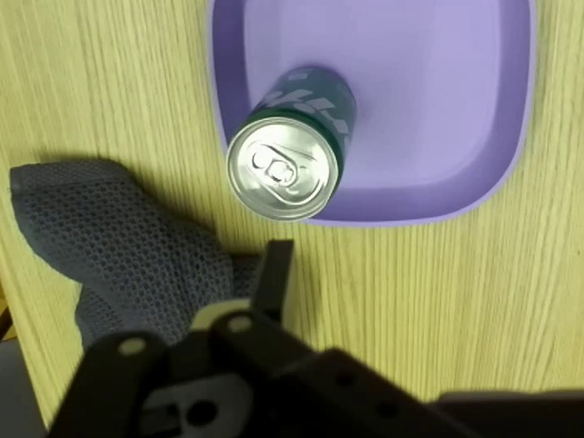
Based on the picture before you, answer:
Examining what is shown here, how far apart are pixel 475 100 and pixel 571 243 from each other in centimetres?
12.0

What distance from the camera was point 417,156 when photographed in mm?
385

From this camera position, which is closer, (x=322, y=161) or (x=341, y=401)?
(x=341, y=401)

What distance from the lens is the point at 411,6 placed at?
34.7cm

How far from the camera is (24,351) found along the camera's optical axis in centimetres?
48.8

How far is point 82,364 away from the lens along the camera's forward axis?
0.108m

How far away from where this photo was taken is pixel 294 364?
9.9 cm

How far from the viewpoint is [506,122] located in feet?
1.191

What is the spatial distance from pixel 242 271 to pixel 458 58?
19.3 centimetres

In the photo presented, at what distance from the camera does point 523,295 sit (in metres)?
0.415

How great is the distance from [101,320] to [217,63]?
0.652ft

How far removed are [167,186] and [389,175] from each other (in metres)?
0.149

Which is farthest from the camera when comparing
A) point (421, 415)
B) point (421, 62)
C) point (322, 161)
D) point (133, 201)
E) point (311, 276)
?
point (311, 276)

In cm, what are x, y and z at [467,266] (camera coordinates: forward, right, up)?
(41.2, 12.1, -3.3)

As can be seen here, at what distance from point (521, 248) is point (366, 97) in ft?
0.483

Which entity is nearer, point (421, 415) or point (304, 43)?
point (421, 415)

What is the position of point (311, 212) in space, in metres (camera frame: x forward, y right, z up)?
(0.294, 0.009, 0.003)

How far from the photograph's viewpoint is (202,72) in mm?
382

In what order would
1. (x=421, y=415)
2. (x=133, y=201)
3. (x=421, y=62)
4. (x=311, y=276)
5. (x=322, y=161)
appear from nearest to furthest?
1. (x=421, y=415)
2. (x=322, y=161)
3. (x=421, y=62)
4. (x=133, y=201)
5. (x=311, y=276)

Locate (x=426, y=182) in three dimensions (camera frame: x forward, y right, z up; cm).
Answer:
(39.1, 8.7, 2.4)

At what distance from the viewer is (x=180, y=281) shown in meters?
0.385

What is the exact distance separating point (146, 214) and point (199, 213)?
4.1cm

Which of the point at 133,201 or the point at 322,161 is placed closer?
the point at 322,161
